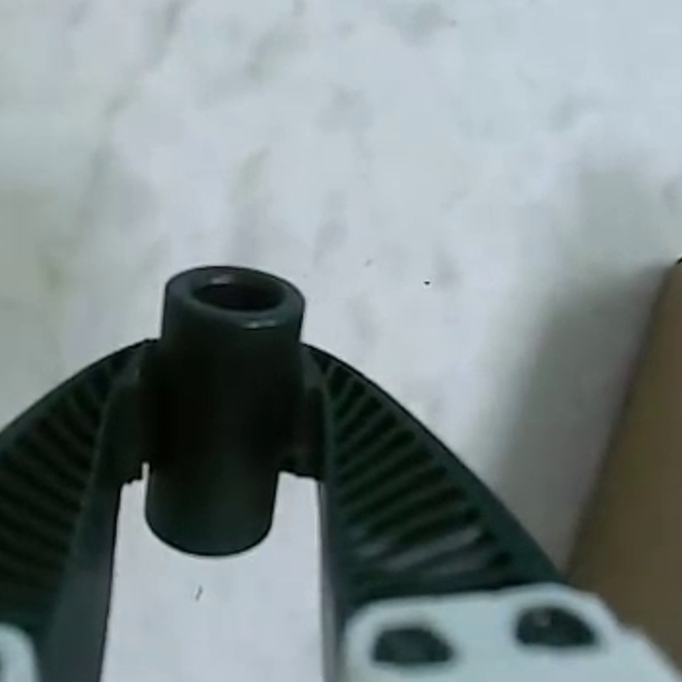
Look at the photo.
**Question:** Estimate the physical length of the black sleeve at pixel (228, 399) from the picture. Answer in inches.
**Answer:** It's about 1.7in long.

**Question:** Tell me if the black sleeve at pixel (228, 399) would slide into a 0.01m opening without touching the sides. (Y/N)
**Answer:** N

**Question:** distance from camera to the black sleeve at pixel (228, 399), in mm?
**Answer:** Approximately 120mm.

